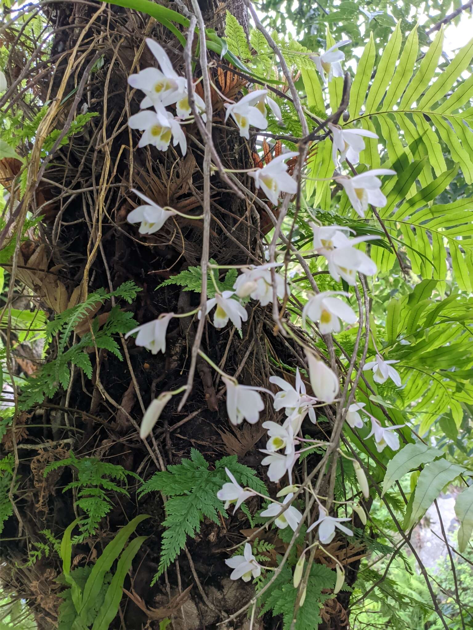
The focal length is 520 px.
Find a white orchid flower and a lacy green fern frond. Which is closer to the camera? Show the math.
White orchid flower: at (158, 80), depth ~ 31.3 cm
Lacy green fern frond: at (193, 497), depth ~ 41.2 cm
Compare the depths: 31.3 < 41.2
Answer: white orchid flower
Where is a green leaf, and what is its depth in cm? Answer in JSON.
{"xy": [107, 562], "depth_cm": 42.5}
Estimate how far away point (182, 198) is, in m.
0.486
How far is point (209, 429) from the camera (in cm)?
47.2
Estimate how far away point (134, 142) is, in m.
0.489
